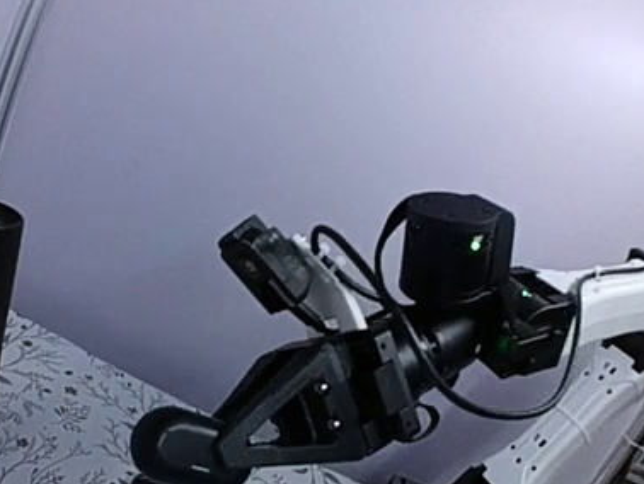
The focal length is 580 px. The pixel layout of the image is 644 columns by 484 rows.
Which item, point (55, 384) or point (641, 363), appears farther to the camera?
point (55, 384)

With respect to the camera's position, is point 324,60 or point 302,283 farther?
point 324,60

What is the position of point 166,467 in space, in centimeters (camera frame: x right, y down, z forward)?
(-7.1, 10.4, 24.7)

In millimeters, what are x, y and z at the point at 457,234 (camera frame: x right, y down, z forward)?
(78, -5, 329)

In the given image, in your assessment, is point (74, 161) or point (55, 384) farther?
point (74, 161)

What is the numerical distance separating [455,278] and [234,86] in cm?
47.0

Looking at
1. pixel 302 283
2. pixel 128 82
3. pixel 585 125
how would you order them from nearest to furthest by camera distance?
pixel 302 283
pixel 585 125
pixel 128 82

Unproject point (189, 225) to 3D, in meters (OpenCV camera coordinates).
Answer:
(-0.172, -0.022, 0.744)

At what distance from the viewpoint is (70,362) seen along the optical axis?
69.2 centimetres

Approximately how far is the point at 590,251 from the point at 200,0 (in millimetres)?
595

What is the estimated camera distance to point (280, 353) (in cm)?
30.9

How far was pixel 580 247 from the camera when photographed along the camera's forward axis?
70.1cm

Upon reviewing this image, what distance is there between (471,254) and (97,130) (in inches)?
22.92

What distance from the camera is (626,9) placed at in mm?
645

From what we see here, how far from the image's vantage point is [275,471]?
0.672 metres

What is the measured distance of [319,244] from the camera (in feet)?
1.030

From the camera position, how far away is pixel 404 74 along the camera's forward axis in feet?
2.262

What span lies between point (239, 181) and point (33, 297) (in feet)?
1.189

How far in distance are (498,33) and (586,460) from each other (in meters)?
0.600

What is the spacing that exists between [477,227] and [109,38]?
0.600 metres

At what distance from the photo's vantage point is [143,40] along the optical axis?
2.335 feet

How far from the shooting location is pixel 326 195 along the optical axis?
72.3cm

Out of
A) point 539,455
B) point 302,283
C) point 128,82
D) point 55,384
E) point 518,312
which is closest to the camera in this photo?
point 302,283
